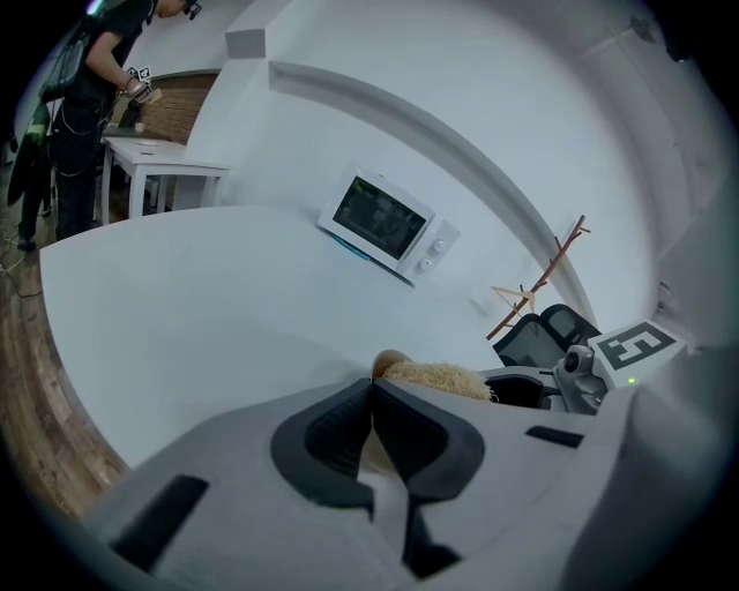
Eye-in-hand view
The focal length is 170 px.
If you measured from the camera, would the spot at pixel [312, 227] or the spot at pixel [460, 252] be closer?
the spot at pixel [312, 227]
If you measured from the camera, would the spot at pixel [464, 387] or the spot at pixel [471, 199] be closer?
the spot at pixel [464, 387]
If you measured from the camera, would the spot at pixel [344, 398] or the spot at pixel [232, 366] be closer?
the spot at pixel [344, 398]
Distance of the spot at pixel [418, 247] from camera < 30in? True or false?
true
